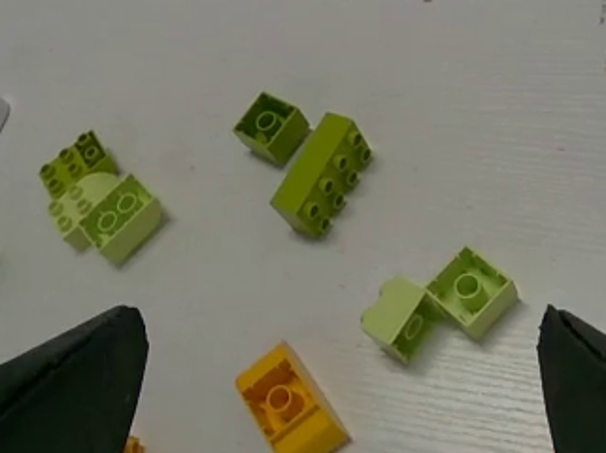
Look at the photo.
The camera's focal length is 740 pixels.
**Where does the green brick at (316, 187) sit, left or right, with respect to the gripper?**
left

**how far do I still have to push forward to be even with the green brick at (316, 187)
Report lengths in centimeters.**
19.9

